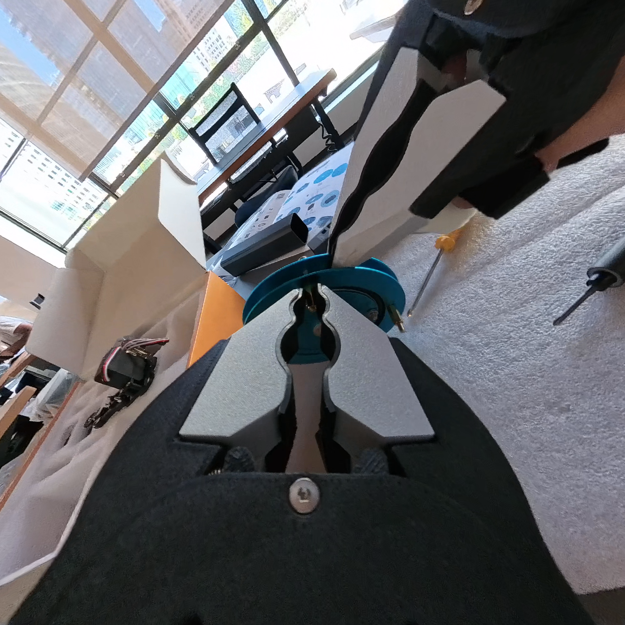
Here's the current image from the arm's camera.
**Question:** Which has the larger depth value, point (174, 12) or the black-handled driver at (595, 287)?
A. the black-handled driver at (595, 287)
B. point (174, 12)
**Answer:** B.

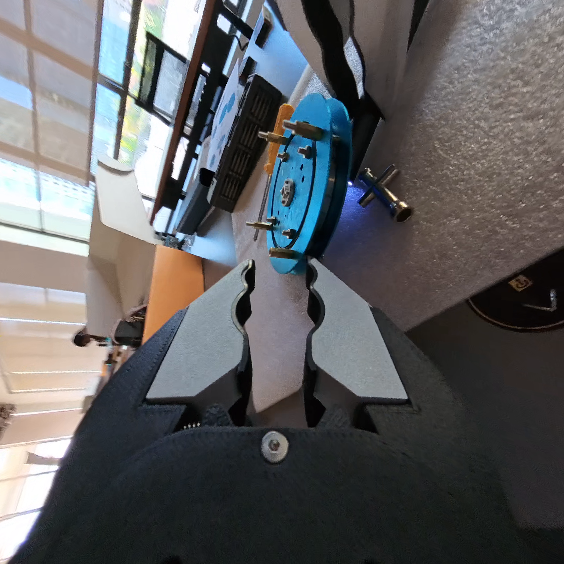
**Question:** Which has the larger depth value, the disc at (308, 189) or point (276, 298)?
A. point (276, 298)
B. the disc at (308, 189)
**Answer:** A.

